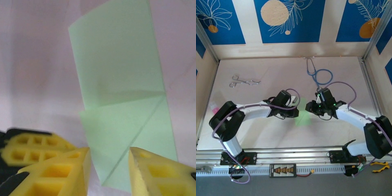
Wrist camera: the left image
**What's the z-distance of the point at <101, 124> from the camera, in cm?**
18.7 cm

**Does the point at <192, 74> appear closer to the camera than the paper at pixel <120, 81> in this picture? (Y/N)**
Y

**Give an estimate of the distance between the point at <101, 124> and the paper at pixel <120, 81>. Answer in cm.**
5.7 cm

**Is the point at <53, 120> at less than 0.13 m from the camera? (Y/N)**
N

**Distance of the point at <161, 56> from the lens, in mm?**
131 mm

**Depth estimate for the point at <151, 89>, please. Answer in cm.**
14.0 cm

